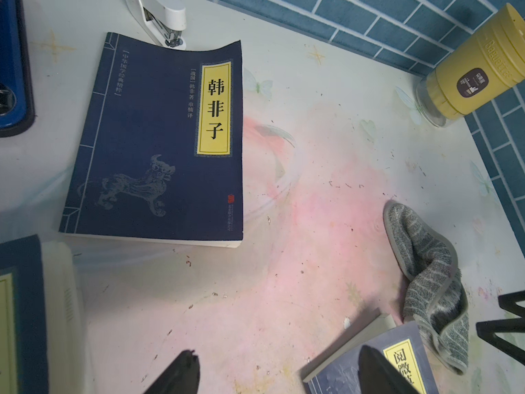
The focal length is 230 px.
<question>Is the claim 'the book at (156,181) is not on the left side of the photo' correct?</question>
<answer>no</answer>
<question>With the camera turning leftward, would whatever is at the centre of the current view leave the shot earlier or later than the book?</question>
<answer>earlier</answer>
